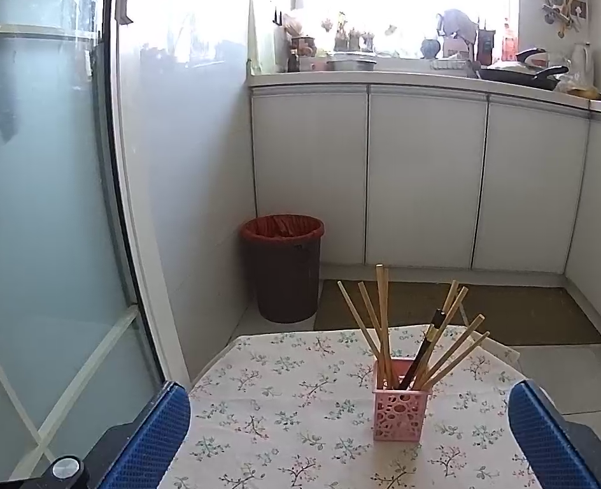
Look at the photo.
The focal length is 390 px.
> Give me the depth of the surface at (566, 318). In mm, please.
1148 millimetres
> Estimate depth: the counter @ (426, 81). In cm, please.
114.5 centimetres
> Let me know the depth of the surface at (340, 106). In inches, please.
48.8 inches
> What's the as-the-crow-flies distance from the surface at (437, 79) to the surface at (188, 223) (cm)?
87.6 centimetres
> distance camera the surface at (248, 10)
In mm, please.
1160 millimetres
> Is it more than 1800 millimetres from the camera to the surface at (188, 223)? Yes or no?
no
